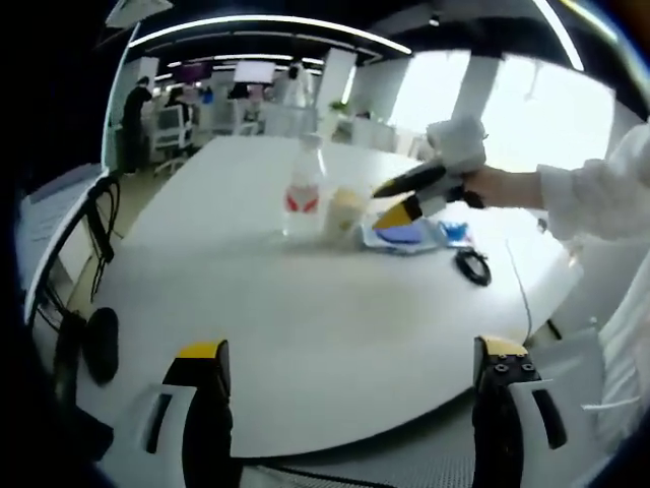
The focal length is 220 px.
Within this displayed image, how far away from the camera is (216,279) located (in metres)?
0.256

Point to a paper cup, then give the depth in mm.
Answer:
[343, 214], 333 mm

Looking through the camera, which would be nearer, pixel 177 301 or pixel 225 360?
pixel 225 360

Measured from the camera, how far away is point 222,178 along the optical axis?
1.594 ft

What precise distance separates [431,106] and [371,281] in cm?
385.4

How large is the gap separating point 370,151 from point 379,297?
3.247 ft

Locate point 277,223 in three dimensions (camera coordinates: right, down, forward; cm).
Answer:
(-12.7, -5.0, 38.7)

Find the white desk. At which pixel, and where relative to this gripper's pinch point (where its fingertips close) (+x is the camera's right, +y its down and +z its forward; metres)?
(254,346), offset (-0.097, 0.054, 0.080)

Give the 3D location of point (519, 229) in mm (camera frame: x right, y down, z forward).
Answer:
(888, -107, 840)

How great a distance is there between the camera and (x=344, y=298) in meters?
0.289

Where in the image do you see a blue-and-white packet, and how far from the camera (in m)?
(407, 235), 0.443 m

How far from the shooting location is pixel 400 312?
29.1 cm

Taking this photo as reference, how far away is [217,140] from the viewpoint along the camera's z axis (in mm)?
784

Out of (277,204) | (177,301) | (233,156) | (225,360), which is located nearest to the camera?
(225,360)

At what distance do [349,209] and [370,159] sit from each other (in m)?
0.721

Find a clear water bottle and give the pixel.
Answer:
(304, 193)

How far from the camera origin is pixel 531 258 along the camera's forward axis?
602 mm

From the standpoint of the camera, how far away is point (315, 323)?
248mm

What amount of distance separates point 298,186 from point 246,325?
0.636 ft

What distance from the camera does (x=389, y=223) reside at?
0.913ft

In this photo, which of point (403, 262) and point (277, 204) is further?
point (277, 204)
